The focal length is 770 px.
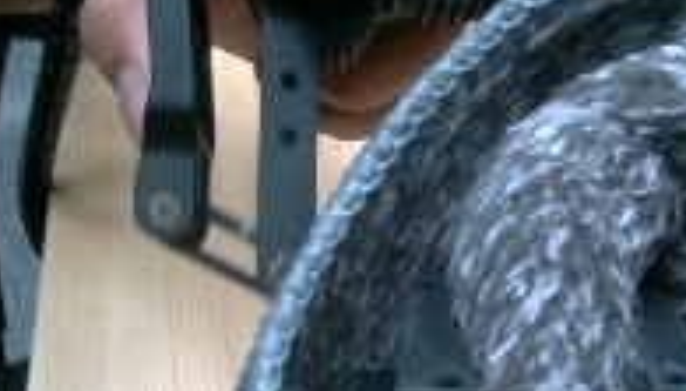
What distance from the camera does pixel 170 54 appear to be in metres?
0.134

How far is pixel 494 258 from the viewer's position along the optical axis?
0.081 metres

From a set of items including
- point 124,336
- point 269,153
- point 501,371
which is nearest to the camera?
point 501,371

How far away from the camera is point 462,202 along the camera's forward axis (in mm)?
94

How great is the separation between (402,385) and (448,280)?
0.75 inches

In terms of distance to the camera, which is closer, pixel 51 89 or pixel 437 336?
pixel 437 336

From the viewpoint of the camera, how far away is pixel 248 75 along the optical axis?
1.248 ft

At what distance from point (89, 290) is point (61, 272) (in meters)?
0.014

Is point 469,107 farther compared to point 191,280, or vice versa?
point 191,280

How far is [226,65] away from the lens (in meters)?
0.388

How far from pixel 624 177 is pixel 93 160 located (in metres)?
0.279

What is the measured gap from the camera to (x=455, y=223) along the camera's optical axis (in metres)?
0.093

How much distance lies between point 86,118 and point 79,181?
0.151ft

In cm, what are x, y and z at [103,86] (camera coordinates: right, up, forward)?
(-10.6, 4.8, 37.4)

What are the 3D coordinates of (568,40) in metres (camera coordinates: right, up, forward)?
(0.027, 0.019, 0.091)

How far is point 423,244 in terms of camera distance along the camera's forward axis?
0.311 ft

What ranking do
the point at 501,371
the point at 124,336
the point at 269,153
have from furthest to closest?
the point at 124,336, the point at 269,153, the point at 501,371

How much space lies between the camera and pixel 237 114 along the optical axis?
0.355m

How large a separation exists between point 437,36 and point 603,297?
11.6 cm

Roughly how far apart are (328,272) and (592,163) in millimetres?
33

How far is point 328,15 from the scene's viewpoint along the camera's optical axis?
14.2 centimetres

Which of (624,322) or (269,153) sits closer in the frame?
(624,322)

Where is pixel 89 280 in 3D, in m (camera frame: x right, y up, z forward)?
(-0.084, -0.029, 0.273)
